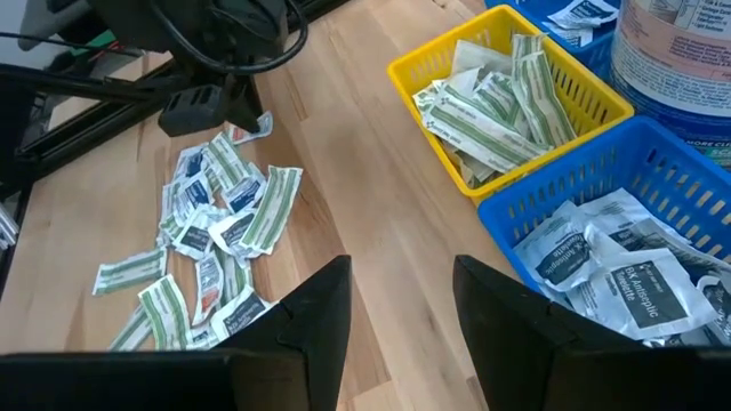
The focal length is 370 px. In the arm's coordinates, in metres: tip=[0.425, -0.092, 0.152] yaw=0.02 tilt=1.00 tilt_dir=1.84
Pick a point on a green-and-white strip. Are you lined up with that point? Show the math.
Green-and-white strip: at (265, 230)
Where the gripper would land, going straight down: (480, 366)
Error right in the image ≈ -0.171 m
Error up in the image ≈ 0.125 m
Image right, in the arm's axes = (cos(yaw), sin(yaw)) = (cos(0.02), sin(0.02)) = (1.000, 0.020)
Image up, in the arm's axes = (-sin(yaw), cos(yaw)) = (-0.020, 1.000)
Move = error right × image right + error up × image up = -0.171 × (1.000, 0.020) + 0.125 × (-0.020, 1.000) = (-0.174, 0.122) m
Goal = tip + move = (0.425, -0.092) + (-0.174, 0.122) = (0.251, 0.030) m
Distance to move = √((-0.174)² + 0.122²) = 0.213 m
Lined up (within 0.02 m)? 0.213 ≥ 0.02, so no
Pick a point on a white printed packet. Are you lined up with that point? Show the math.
White printed packet: at (560, 251)
Where the gripper would land, going straight down: (480, 366)
Error right in the image ≈ 0.061 m
Error up in the image ≈ 0.058 m
Image right, in the arm's axes = (cos(yaw), sin(yaw)) = (cos(0.02), sin(0.02)) = (1.000, 0.020)
Image up, in the arm's axes = (-sin(yaw), cos(yaw)) = (-0.020, 1.000)
Move = error right × image right + error up × image up = 0.061 × (1.000, 0.020) + 0.058 × (-0.020, 1.000) = (0.060, 0.059) m
Goal = tip + move = (0.425, -0.092) + (0.060, 0.059) = (0.485, -0.033) m
Distance to move = √(0.060² + 0.059²) = 0.084 m
Lined up (within 0.02 m)? 0.084 ≥ 0.02, so no
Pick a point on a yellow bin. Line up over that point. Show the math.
Yellow bin: at (597, 109)
Where the gripper would land, going straight down: (480, 366)
Error right in the image ≈ 0.106 m
Error up in the image ≈ 0.143 m
Image right, in the arm's axes = (cos(yaw), sin(yaw)) = (cos(0.02), sin(0.02)) = (1.000, 0.020)
Image up, in the arm's axes = (-sin(yaw), cos(yaw)) = (-0.020, 1.000)
Move = error right × image right + error up × image up = 0.106 × (1.000, 0.020) + 0.143 × (-0.020, 1.000) = (0.103, 0.145) m
Goal = tip + move = (0.425, -0.092) + (0.103, 0.145) = (0.528, 0.053) m
Distance to move = √(0.103² + 0.145²) = 0.178 m
Already lined up (within 0.02 m)? 0.178 ≥ 0.02, so no
